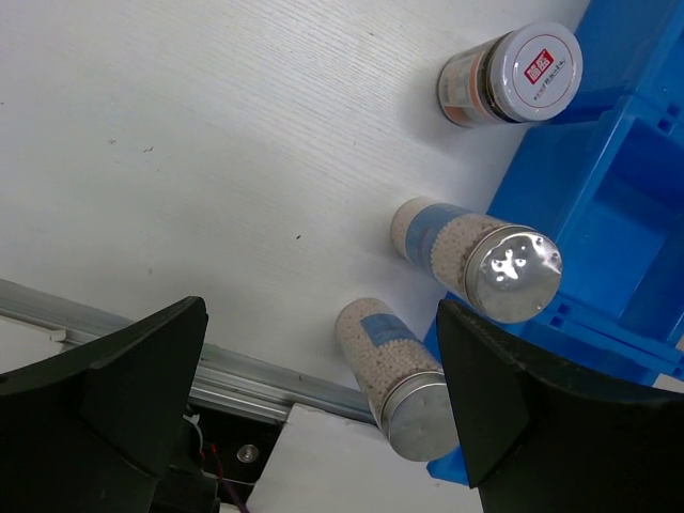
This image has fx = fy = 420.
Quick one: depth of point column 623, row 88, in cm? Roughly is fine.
approx. 28 cm
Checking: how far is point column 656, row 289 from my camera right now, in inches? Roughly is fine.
approx. 17 in
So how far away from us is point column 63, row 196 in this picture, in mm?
approx. 320 mm
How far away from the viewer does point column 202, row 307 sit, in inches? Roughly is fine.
approx. 6 in
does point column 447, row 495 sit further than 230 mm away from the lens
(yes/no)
yes
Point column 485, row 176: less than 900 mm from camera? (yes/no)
yes
